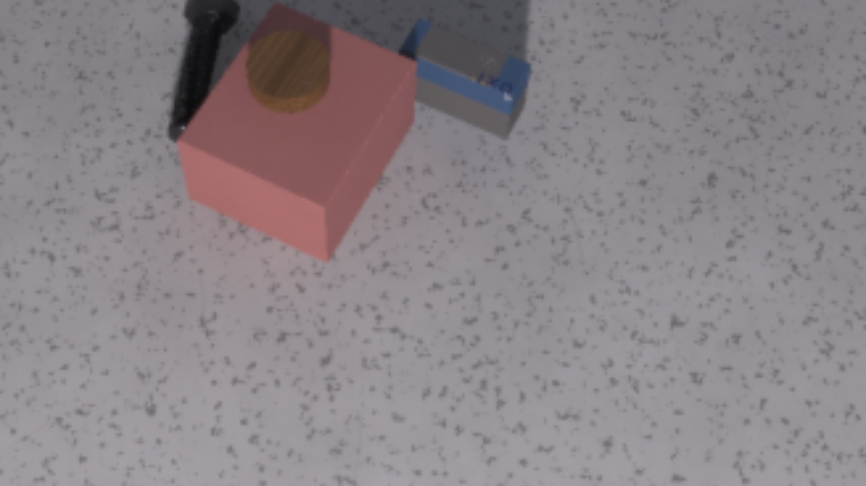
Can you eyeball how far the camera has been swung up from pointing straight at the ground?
29°
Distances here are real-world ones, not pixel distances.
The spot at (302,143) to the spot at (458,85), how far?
0.09 meters
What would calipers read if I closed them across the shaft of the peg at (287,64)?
0.04 meters
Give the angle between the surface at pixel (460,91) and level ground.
89°
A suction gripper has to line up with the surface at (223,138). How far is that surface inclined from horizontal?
0°
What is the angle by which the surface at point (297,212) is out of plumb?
1°
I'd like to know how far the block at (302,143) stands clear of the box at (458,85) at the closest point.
0.01 meters
